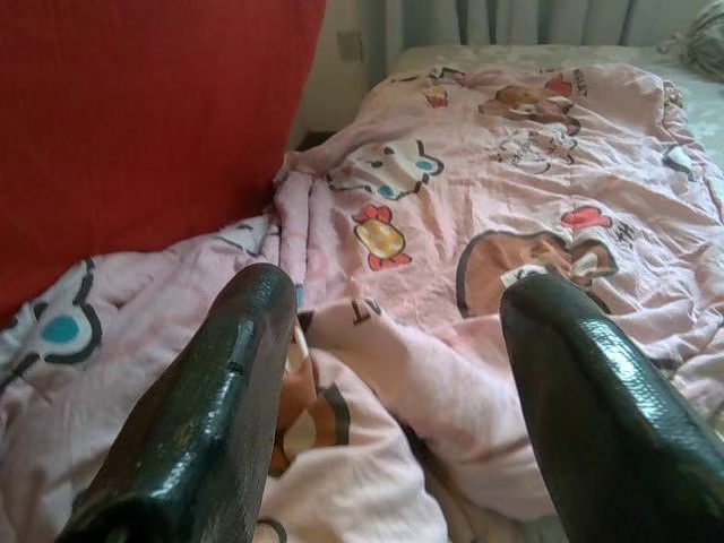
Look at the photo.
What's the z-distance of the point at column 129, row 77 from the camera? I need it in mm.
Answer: I'd say 359 mm.
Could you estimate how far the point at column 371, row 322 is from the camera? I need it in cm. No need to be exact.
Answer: 35 cm, roughly.
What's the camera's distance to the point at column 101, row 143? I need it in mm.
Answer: It's 368 mm away.
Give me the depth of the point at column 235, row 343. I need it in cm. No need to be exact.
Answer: Around 7 cm.
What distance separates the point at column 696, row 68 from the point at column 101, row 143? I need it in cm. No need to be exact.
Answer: My estimate is 127 cm.
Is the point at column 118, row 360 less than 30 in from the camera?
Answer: Yes.
